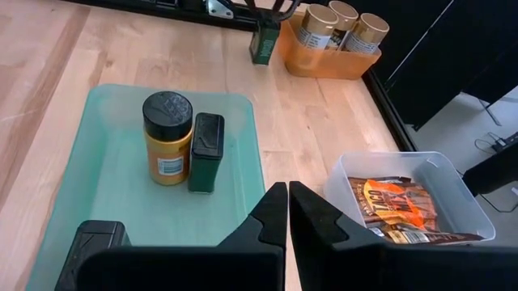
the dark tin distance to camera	25.7 cm
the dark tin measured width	3.0 cm
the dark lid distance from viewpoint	24.3 cm
